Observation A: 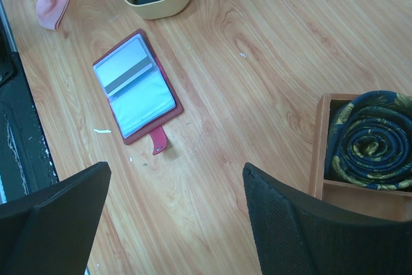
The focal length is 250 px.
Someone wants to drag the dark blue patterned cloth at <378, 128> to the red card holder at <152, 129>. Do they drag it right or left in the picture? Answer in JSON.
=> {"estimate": "left"}
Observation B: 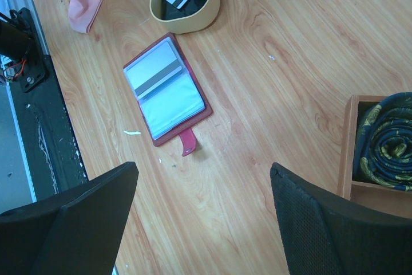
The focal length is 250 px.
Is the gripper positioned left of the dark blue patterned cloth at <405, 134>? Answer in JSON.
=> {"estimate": true}
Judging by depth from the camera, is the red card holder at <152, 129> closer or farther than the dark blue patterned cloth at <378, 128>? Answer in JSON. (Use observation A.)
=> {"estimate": "farther"}
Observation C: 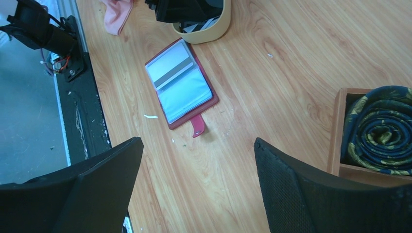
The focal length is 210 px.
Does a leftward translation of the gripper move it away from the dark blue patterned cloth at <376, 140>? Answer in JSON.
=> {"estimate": true}
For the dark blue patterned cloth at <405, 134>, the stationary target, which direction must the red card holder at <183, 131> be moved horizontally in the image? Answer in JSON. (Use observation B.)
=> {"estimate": "right"}
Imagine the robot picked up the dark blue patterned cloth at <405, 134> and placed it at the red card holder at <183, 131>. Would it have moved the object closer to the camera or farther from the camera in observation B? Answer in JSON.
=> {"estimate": "farther"}
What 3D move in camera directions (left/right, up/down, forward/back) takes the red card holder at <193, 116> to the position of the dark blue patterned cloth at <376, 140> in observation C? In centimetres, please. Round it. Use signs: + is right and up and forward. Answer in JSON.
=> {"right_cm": 21, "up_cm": -3, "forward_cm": -14}
